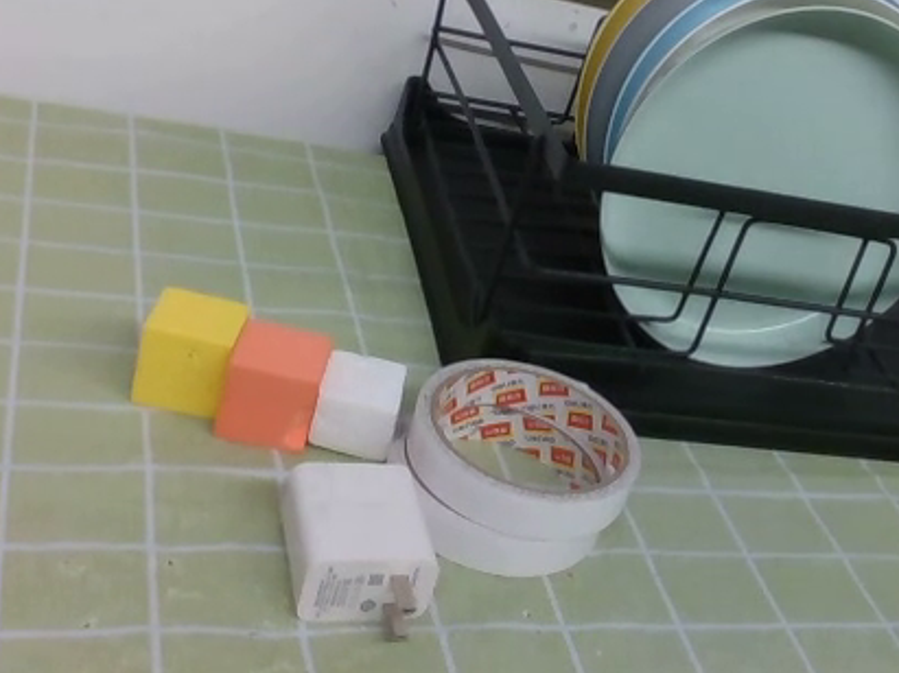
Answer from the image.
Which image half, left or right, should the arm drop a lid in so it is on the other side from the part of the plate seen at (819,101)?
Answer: left
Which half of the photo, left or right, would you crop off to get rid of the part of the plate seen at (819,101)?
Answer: right
